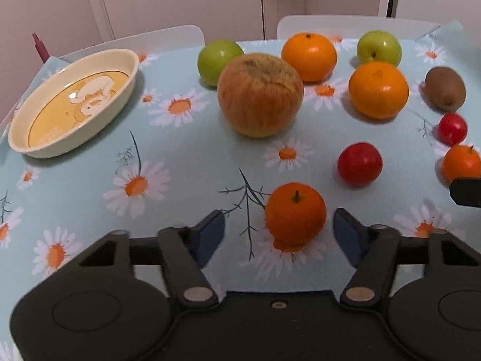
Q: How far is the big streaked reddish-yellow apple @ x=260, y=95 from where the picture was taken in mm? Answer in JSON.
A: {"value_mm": 193}
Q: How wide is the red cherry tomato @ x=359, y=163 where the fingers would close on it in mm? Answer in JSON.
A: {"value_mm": 34}
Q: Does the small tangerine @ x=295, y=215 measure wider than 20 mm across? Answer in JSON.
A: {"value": true}
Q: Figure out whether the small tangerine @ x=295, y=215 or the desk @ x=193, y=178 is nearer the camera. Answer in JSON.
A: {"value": "small tangerine"}
